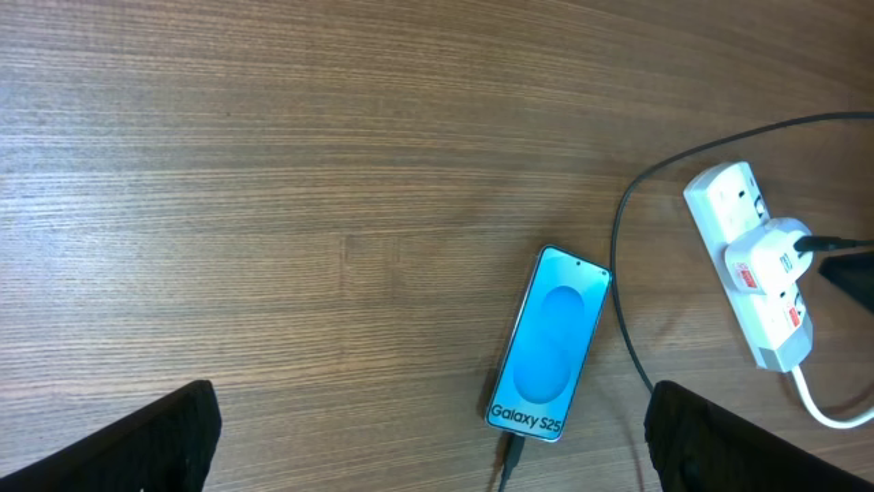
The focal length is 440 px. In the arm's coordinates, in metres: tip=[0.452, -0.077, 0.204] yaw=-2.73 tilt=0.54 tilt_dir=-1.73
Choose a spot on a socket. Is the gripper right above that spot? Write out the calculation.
Socket: pixel (724, 196)
Spot straight below the gripper: (338, 292)
Offset right in the image ≈ 0.319 m
Offset up in the image ≈ 0.076 m
Image right, in the arm's axes = (cos(yaw), sin(yaw)) = (cos(-2.73), sin(-2.73)) = (-0.916, -0.400)
Image up, in the arm's axes = (-sin(yaw), cos(yaw)) = (0.400, -0.916)
Move = offset right × image right + offset up × image up = 0.319 × (-0.916, -0.400) + 0.076 × (0.400, -0.916) = (-0.262, -0.197) m
Target = tip + move = (0.452, -0.077) + (-0.262, -0.197) = (0.190, -0.274) m
Length of the move = √((-0.262)² + (-0.197)²) = 0.328 m
Lined up (within 0.02 m)? 0.328 ≥ 0.02, so no
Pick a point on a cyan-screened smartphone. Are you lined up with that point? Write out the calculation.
Cyan-screened smartphone: pixel (566, 294)
Spot straight below the gripper: (338, 292)
Offset right in the image ≈ 0.175 m
Offset up in the image ≈ -0.006 m
Image right, in the arm's axes = (cos(yaw), sin(yaw)) = (cos(-2.73), sin(-2.73)) = (-0.916, -0.400)
Image up, in the arm's axes = (-sin(yaw), cos(yaw)) = (0.400, -0.916)
Move = offset right × image right + offset up × image up = 0.175 × (-0.916, -0.400) + (-0.006) × (0.400, -0.916) = (-0.163, -0.065) m
Target = tip + move = (0.452, -0.077) + (-0.163, -0.065) = (0.289, -0.142) m
Length of the move = √((-0.163)² + (-0.065)²) = 0.175 m
Lined up (within 0.02 m)? 0.175 ≥ 0.02, so no
